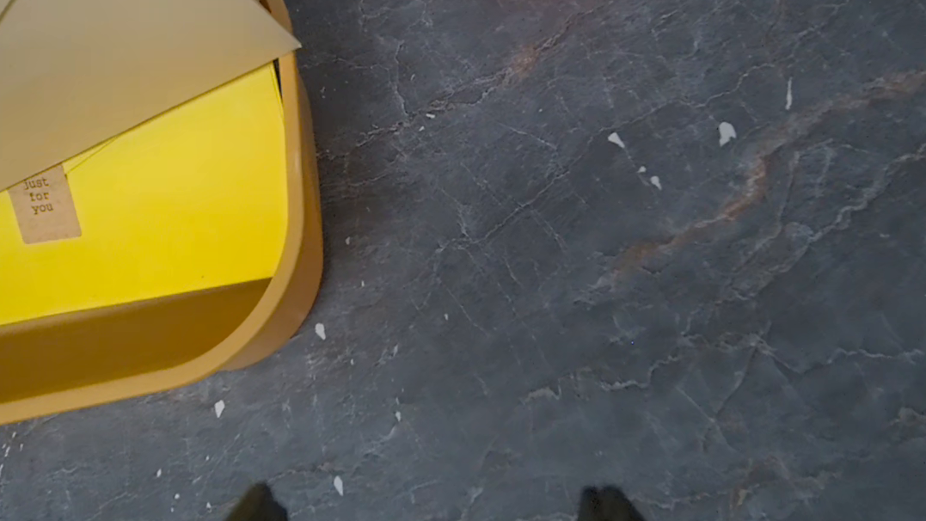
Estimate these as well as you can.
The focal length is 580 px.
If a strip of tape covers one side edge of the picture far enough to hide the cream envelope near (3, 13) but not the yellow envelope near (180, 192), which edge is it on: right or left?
left
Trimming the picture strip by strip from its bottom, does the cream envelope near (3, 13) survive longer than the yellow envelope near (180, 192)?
yes
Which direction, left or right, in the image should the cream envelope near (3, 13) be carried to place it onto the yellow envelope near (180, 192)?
right
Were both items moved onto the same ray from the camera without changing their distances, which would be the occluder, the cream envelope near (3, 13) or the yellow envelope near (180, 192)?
the cream envelope
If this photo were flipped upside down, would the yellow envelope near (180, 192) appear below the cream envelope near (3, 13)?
no
